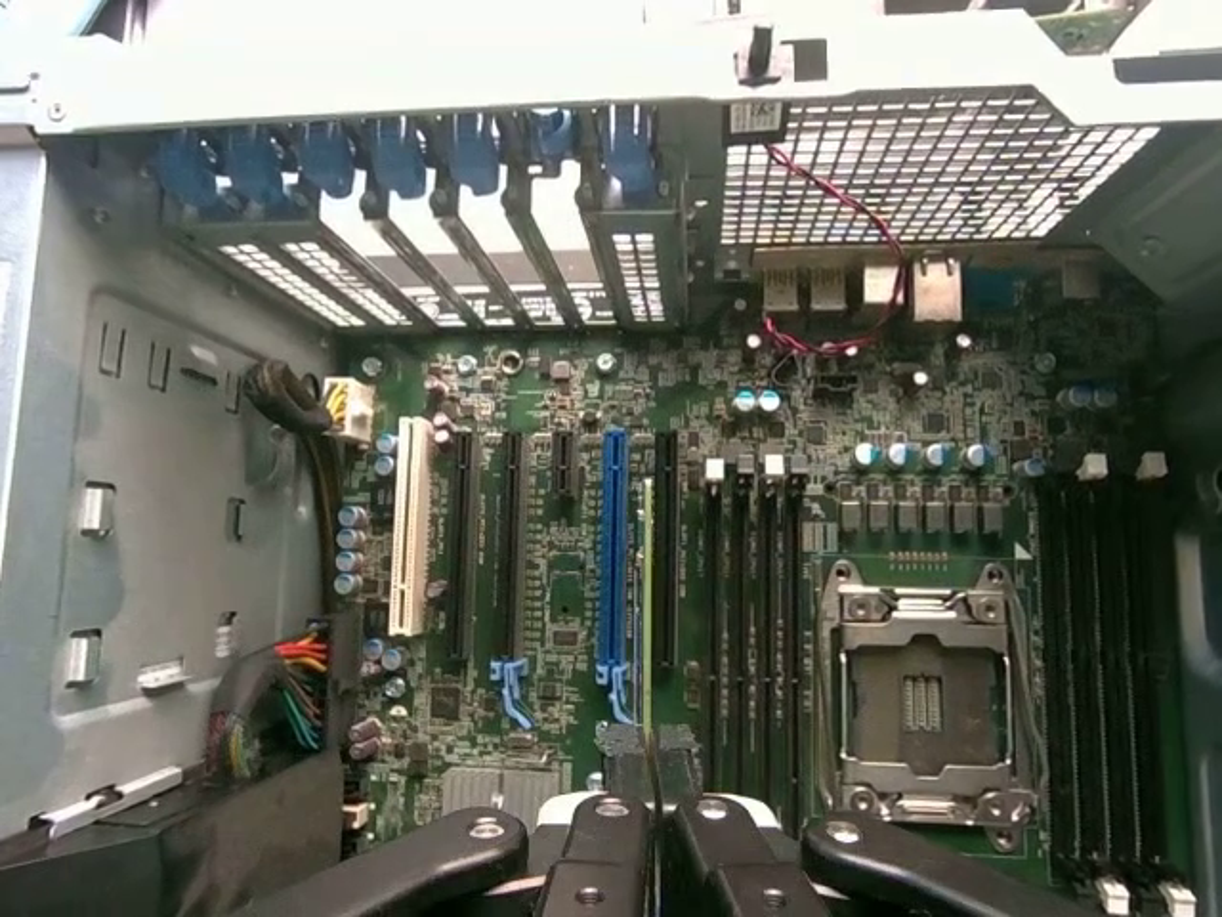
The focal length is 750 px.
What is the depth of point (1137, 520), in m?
0.274
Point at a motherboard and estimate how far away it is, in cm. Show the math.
Pixel: (837, 564)
Endpoints: (363, 615), (1156, 569)
Size in pixels = √((1156 − 363)² + (615 − 569)²) = 794 px
Real size ≈ 30.1 cm
Depth = focal length × real size / size in pixels = 750 × 30.1 / 794 = 28.4 cm
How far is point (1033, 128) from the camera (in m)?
0.191
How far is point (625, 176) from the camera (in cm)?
19.4
